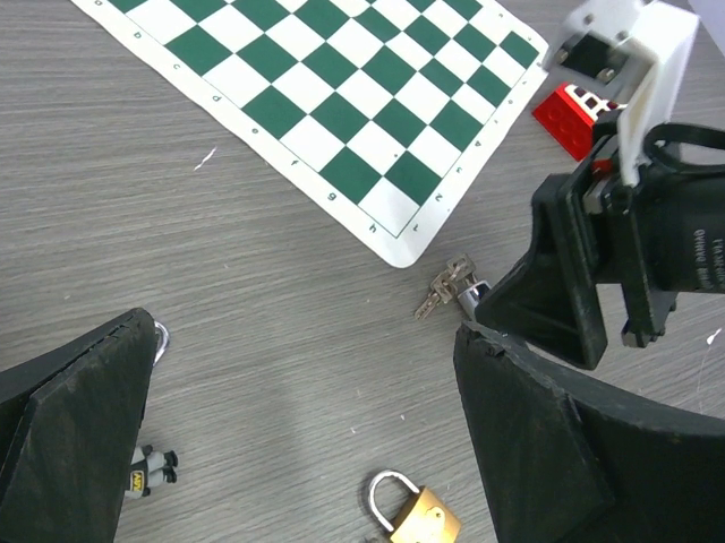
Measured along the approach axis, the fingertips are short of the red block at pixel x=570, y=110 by 305 mm.
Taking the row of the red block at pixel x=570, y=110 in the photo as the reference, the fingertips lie below it.
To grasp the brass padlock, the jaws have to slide right.
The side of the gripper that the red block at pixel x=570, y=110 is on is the right.
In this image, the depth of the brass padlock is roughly 279 mm.
